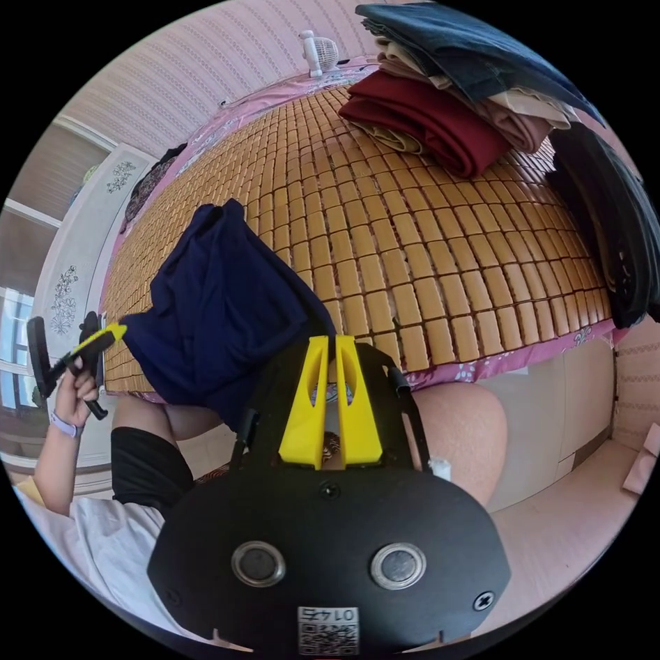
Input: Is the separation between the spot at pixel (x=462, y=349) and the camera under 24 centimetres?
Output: yes
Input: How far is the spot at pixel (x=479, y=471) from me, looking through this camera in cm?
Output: 9.7
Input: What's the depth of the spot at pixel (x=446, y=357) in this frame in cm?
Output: 15.2
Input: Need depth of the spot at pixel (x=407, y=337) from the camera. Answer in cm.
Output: 16.5
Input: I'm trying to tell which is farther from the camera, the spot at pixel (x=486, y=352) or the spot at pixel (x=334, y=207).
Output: spot at pixel (x=334, y=207)
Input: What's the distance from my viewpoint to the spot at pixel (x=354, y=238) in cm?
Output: 19.8
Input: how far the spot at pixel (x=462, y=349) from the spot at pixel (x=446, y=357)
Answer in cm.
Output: 1.7
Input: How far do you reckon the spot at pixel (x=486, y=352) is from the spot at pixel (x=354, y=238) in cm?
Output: 17.3
